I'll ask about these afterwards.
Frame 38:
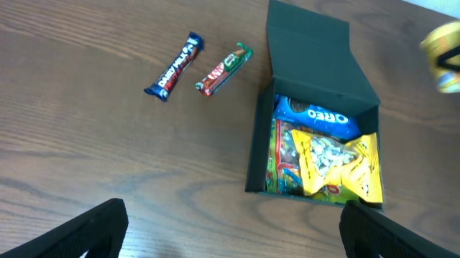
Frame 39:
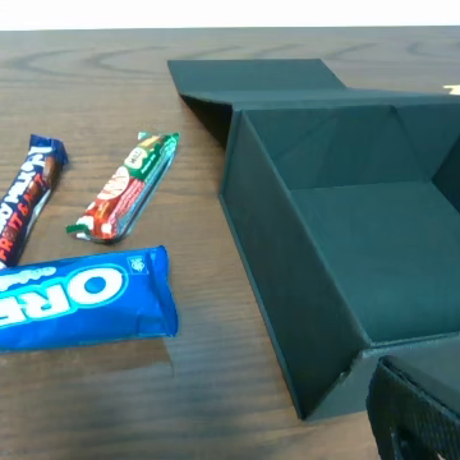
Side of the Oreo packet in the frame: left.
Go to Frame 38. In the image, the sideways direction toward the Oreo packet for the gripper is right.
